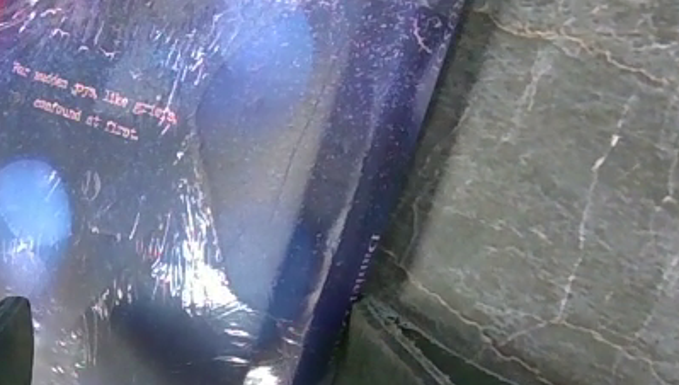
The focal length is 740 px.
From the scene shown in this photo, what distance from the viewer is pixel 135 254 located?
0.149m

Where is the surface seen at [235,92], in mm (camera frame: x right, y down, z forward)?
(-21, -19, 144)

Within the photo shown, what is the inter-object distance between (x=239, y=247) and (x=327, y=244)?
17mm

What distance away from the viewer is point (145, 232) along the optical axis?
0.149m

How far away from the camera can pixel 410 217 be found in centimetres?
15.5

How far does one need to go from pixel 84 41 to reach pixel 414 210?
0.264 feet

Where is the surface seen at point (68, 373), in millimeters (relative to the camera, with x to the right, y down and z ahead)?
(-59, 40, 153)

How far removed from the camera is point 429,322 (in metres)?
0.152

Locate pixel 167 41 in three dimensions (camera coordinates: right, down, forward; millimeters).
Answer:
(-36, -31, 150)

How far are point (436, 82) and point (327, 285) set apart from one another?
0.048m

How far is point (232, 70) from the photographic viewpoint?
0.145 m

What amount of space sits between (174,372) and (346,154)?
0.181 ft

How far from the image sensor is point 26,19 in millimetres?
165

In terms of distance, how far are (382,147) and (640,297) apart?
0.052 meters

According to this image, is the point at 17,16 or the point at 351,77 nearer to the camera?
the point at 351,77

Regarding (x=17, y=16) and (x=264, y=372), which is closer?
(x=264, y=372)

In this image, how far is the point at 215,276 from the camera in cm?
14.3

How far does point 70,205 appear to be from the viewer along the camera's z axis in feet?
0.511

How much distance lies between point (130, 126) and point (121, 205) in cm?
1.7

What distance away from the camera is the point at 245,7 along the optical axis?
0.145 m

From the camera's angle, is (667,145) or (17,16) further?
(17,16)
